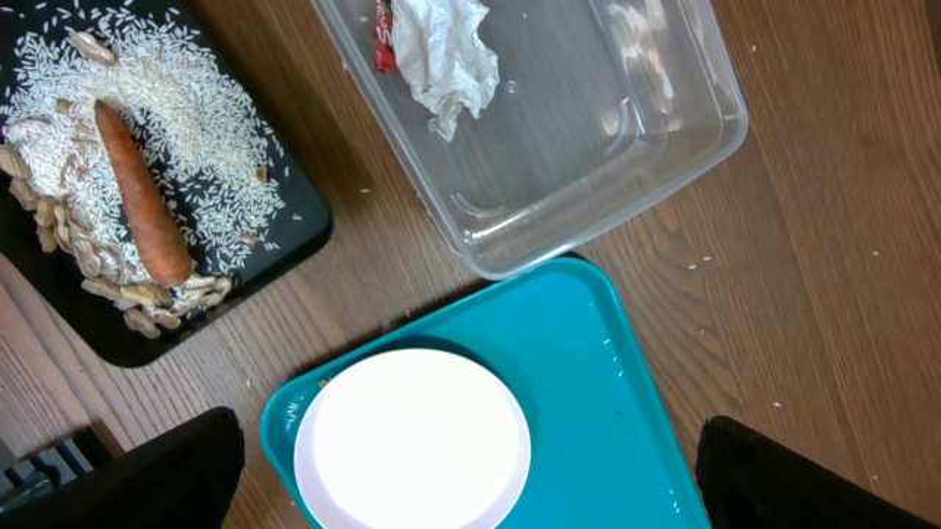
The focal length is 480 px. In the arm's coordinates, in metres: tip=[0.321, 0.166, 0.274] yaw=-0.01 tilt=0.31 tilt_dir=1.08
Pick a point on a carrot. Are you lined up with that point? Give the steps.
Carrot: pixel (158, 237)
Where the gripper would land: (418, 246)
Offset right in the picture ≈ -0.171 m
Offset up in the picture ≈ 0.012 m
Picture right, in the arm's axes = (cos(yaw), sin(yaw)) = (cos(-0.01), sin(-0.01)) = (1.000, -0.010)
Picture up, in the arm's axes = (-sin(yaw), cos(yaw)) = (0.010, 1.000)
Move = offset right * picture right + offset up * picture up = -0.171 * (1.000, -0.010) + 0.012 * (0.010, 1.000) = (-0.171, 0.014) m
New position = tip + move = (0.321, 0.166) + (-0.171, 0.014) = (0.150, 0.180) m
Length of the move = sqrt((-0.171)^2 + 0.014^2) = 0.172 m
Lined up (within 0.02 m)? 0.172 >= 0.02, so no
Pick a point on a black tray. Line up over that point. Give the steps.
Black tray: pixel (50, 271)
Where the gripper would land: (418, 246)
Offset right in the picture ≈ -0.251 m
Offset up in the picture ≈ -0.012 m
Picture right, in the arm's axes = (cos(yaw), sin(yaw)) = (cos(-0.01), sin(-0.01)) = (1.000, -0.010)
Picture up, in the arm's axes = (-sin(yaw), cos(yaw)) = (0.010, 1.000)
Move = offset right * picture right + offset up * picture up = -0.251 * (1.000, -0.010) + (-0.012) * (0.010, 1.000) = (-0.251, -0.009) m
New position = tip + move = (0.321, 0.166) + (-0.251, -0.009) = (0.070, 0.157) m
Length of the move = sqrt((-0.251)^2 + (-0.009)^2) = 0.251 m
Lined up to begin with (within 0.02 m)? 0.251 >= 0.02, so no
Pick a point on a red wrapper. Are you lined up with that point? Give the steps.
Red wrapper: pixel (390, 53)
Where the gripper would land: (418, 246)
Offset right in the picture ≈ -0.017 m
Offset up in the picture ≈ 0.133 m
Picture right, in the arm's axes = (cos(yaw), sin(yaw)) = (cos(-0.01), sin(-0.01)) = (1.000, -0.010)
Picture up, in the arm's axes = (-sin(yaw), cos(yaw)) = (0.010, 1.000)
Move = offset right * picture right + offset up * picture up = -0.017 * (1.000, -0.010) + 0.133 * (0.010, 1.000) = (-0.016, 0.133) m
New position = tip + move = (0.321, 0.166) + (-0.016, 0.133) = (0.305, 0.299) m
Length of the move = sqrt((-0.016)^2 + 0.133^2) = 0.134 m
Lined up (within 0.02 m)? 0.134 >= 0.02, so no
